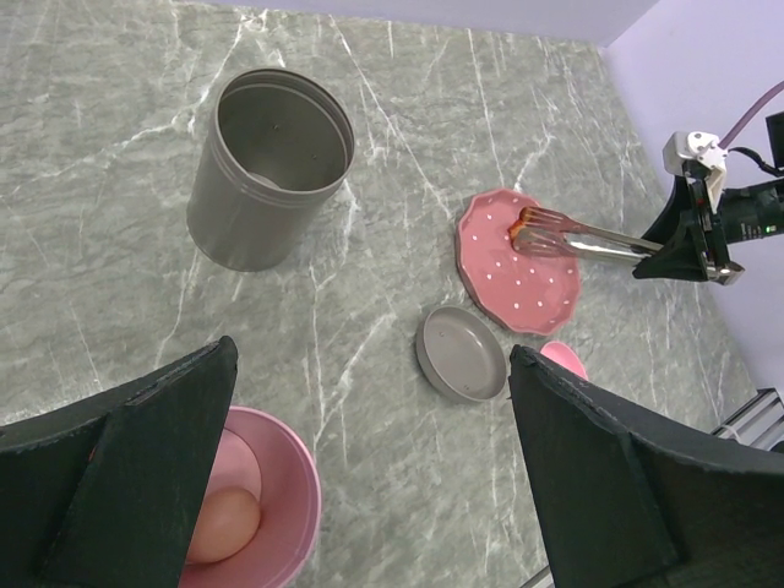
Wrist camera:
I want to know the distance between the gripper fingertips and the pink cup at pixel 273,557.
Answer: Around 213 millimeters.
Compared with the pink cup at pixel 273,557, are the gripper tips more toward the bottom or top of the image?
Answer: Top.
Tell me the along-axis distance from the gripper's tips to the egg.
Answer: Around 11 millimeters.
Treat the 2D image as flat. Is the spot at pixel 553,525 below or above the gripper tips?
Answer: Below.
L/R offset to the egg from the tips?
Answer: Left by 114 millimeters.
